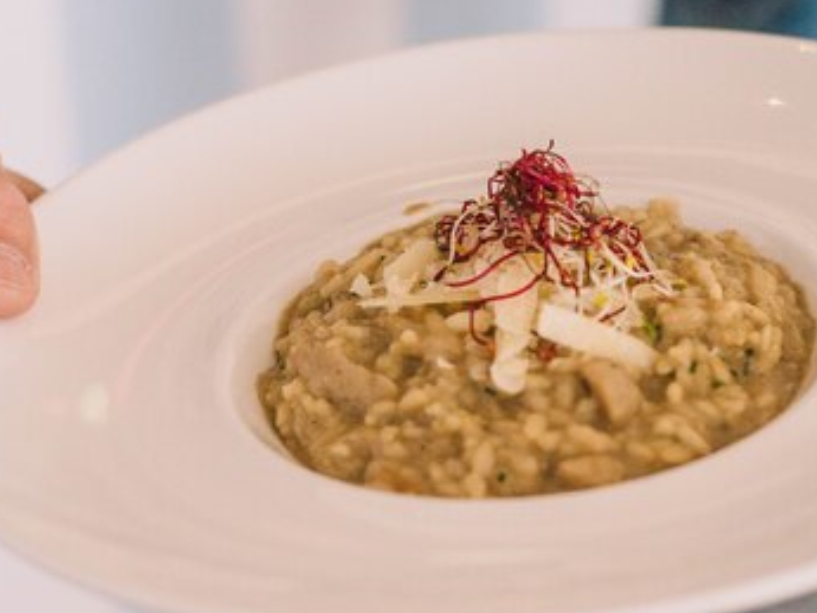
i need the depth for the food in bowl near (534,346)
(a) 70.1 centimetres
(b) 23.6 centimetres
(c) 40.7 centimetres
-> (a) 70.1 centimetres
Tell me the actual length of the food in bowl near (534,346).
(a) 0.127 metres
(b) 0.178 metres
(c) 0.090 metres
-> (a) 0.127 metres
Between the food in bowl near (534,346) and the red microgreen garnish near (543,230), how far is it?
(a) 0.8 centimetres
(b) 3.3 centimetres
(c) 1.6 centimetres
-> (b) 3.3 centimetres
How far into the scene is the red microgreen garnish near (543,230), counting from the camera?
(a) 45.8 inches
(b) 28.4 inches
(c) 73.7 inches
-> (b) 28.4 inches
